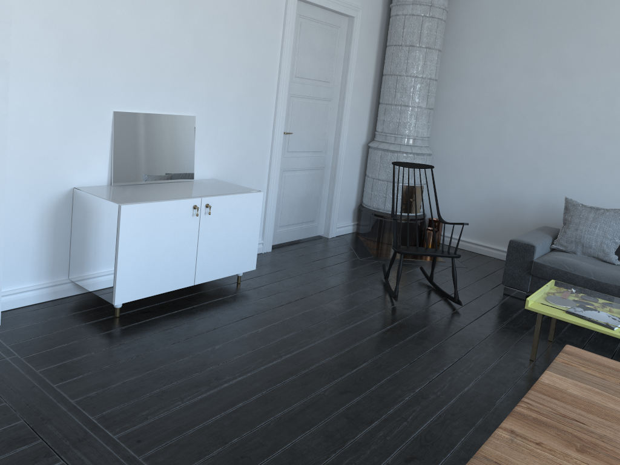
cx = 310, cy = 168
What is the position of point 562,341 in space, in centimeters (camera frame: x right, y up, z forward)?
(175, -119, 369)

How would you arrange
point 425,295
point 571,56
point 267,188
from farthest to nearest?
point 571,56 → point 267,188 → point 425,295

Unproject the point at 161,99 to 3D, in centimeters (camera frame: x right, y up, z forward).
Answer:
(-108, 50, 386)

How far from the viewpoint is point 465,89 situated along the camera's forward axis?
5896 millimetres

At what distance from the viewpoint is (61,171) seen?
3.37 meters

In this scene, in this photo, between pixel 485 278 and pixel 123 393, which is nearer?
pixel 123 393

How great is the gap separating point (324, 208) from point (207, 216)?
2287mm

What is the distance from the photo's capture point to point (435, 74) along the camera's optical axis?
577 centimetres

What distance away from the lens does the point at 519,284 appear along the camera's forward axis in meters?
4.46

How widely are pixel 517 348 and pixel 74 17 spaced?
11.5ft

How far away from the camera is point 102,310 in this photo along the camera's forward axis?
3377 mm

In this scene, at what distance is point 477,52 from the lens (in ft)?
19.0

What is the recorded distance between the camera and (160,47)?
3.78m

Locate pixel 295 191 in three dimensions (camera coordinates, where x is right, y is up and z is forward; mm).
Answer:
(-148, -221, 5325)

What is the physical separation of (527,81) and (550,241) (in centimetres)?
172

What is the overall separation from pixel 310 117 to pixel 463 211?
6.79 ft

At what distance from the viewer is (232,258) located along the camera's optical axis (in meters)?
3.90

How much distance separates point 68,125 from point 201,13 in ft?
4.33

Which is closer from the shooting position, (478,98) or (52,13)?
(52,13)

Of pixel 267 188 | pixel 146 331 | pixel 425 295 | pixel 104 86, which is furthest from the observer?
pixel 267 188

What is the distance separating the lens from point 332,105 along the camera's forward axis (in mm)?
5576

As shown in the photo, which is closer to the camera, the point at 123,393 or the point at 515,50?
the point at 123,393

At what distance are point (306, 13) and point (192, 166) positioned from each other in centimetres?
191
